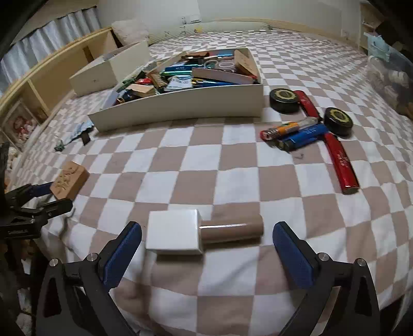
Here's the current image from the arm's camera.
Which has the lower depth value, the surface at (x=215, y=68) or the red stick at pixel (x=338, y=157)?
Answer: the red stick at pixel (x=338, y=157)
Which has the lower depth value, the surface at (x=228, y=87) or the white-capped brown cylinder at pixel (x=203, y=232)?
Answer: the white-capped brown cylinder at pixel (x=203, y=232)
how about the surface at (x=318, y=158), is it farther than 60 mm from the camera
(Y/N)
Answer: Y
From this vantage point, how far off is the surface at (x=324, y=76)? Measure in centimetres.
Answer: 26.2 cm
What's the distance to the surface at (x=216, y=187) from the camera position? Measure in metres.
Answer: 0.142 m
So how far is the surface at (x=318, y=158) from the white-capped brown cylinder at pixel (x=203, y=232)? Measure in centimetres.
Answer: 14.2 cm
